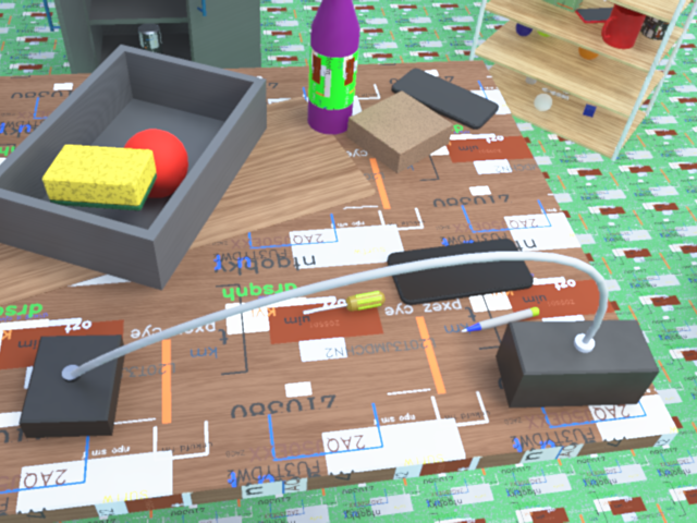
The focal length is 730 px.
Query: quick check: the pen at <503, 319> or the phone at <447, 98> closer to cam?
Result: The pen
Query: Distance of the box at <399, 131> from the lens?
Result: Roughly 92.5cm
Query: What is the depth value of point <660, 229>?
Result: Roughly 205.2cm
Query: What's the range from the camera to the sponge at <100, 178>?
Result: Roughly 73.7cm
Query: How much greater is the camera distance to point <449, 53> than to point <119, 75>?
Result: Roughly 166.9cm
